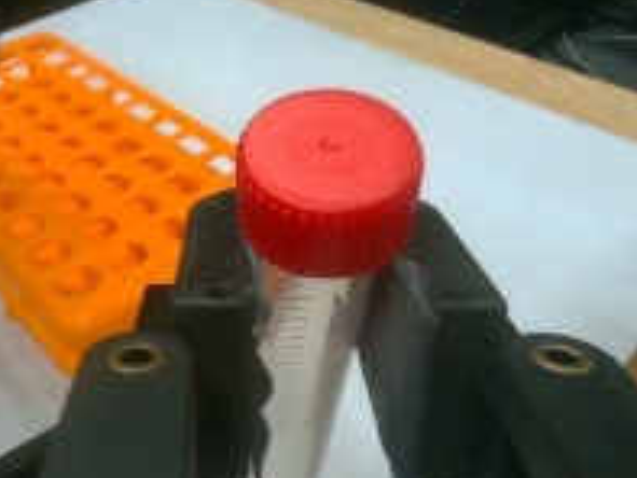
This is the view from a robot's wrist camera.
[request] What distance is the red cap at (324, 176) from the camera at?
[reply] 6.5 cm
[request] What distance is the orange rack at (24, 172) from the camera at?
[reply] 31.7 cm
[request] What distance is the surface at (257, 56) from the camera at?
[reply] 51.2 cm
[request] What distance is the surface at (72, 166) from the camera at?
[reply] 32.4 cm
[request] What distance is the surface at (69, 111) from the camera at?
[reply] 36.2 cm
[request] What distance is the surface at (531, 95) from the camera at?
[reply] 51.1 cm
